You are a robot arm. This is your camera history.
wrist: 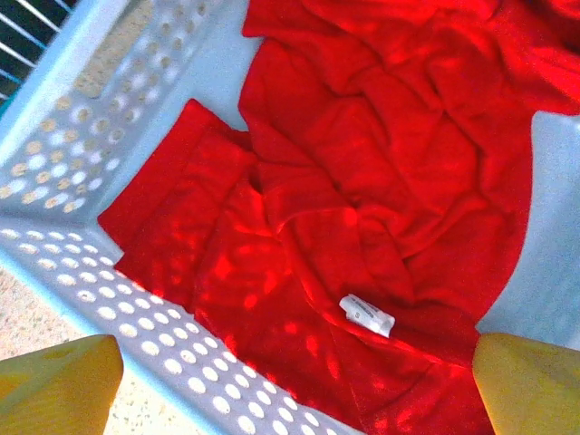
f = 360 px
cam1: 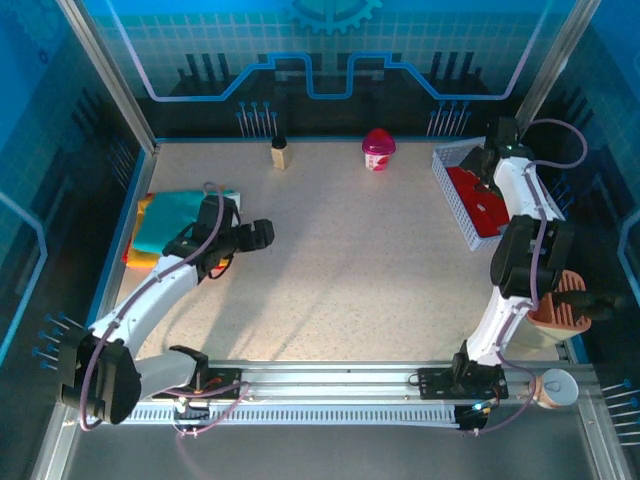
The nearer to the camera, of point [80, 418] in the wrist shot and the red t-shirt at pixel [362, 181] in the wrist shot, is point [80, 418] in the wrist shot.
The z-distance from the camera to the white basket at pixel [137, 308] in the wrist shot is 19.6 cm.
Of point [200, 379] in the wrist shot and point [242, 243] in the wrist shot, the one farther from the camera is point [242, 243] in the wrist shot.
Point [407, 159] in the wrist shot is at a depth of 20.3 cm.
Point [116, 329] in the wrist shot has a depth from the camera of 17.1 cm.
